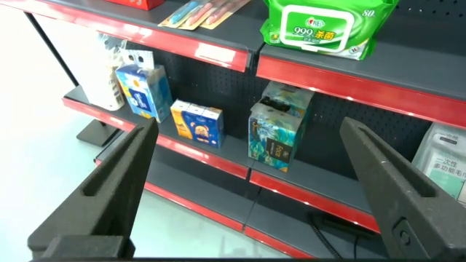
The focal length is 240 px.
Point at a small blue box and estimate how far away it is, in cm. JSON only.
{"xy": [143, 81], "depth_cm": 73.9}
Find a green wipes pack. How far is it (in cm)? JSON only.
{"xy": [325, 26], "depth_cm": 39.1}
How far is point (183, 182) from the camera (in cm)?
109.3
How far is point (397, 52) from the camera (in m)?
0.438
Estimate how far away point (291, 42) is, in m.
0.437
